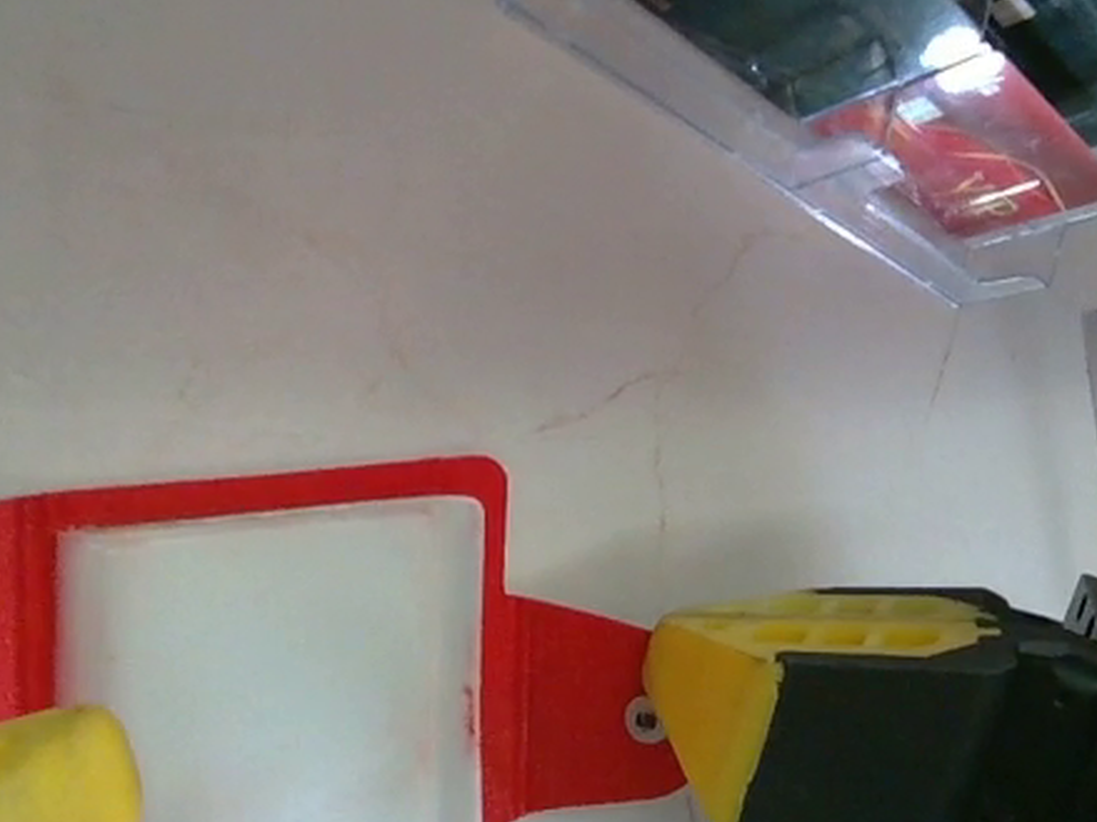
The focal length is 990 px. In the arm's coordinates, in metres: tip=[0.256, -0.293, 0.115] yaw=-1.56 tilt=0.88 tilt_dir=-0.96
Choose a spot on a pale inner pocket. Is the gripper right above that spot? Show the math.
Pale inner pocket: at (268, 715)
Where the gripper would land: (210, 604)
Error right in the picture ≈ 0.011 m
Error up in the picture ≈ -0.021 m
Picture right, in the arm's axes = (cos(yaw), sin(yaw)) = (cos(-1.56), sin(-1.56)) = (0.011, -1.000)
Picture up, in the arm's axes = (-sin(yaw), cos(yaw)) = (1.000, 0.011)
Move = error right * picture right + error up * picture up = 0.011 * (0.011, -1.000) + (-0.021) * (1.000, 0.011) = (-0.021, -0.011) m
New position = tip + move = (0.256, -0.293) + (-0.021, -0.011) = (0.235, -0.304) m
Distance to move = sqrt((-0.021)^2 + (-0.011)^2) = 0.024 m
Lined up (within 0.02 m)? 0.024 >= 0.02, so no
